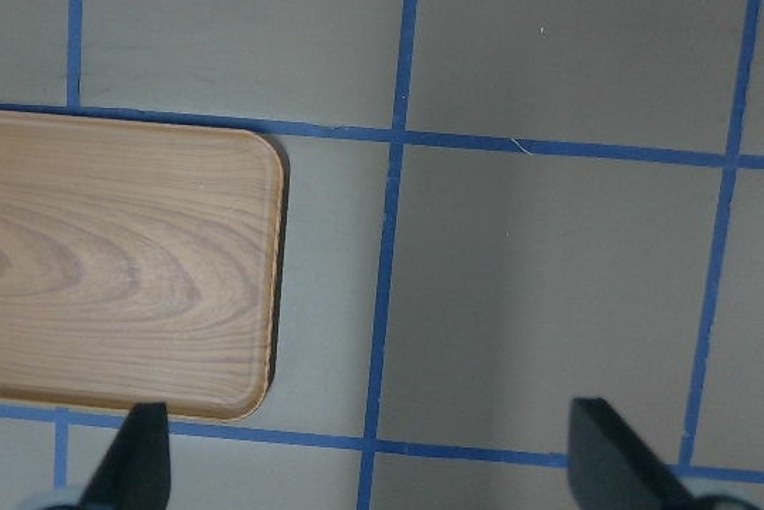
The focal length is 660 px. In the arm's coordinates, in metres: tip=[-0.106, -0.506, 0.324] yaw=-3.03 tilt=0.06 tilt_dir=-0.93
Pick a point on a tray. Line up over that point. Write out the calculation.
Tray: pixel (68, 260)
Where the gripper would land: (347, 230)
Error right in the picture ≈ -0.213 m
Error up in the picture ≈ -0.019 m
Picture right, in the arm's axes = (cos(yaw), sin(yaw)) = (cos(-3.03), sin(-3.03)) = (-0.994, -0.111)
Picture up, in the arm's axes = (-sin(yaw), cos(yaw)) = (0.111, -0.994)
Move = error right * picture right + error up * picture up = -0.213 * (-0.994, -0.111) + (-0.019) * (0.111, -0.994) = (0.210, 0.043) m
New position = tip + move = (-0.106, -0.506) + (0.210, 0.043) = (0.104, -0.463) m
Length of the move = sqrt(0.210^2 + 0.043^2) = 0.214 m
Lined up to begin with (within 0.02 m)? 0.214 >= 0.02, so no
